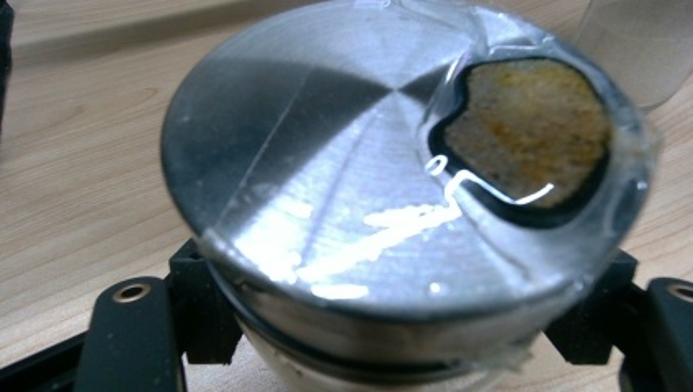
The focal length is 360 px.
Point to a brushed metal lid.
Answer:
[344, 164]

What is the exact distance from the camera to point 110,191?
15.1cm

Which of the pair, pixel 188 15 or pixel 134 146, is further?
pixel 188 15

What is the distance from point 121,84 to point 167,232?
117 mm

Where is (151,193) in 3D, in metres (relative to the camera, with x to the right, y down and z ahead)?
(-0.083, -0.001, 0.151)

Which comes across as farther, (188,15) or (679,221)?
(188,15)

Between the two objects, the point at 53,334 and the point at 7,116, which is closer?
the point at 53,334

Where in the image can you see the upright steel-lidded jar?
(393,187)

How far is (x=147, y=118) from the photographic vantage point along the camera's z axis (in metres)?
0.183

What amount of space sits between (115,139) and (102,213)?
0.047m

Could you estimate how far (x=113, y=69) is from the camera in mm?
211

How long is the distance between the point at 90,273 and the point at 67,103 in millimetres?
117

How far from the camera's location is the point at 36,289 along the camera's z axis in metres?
0.123

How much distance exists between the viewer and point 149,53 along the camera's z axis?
0.222 m

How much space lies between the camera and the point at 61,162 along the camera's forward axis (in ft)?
0.534

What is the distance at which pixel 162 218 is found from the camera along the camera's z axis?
0.467 ft

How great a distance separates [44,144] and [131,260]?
92 mm

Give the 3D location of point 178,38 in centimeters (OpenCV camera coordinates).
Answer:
(-11.1, -10.5, 23.4)

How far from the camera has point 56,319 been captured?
116mm
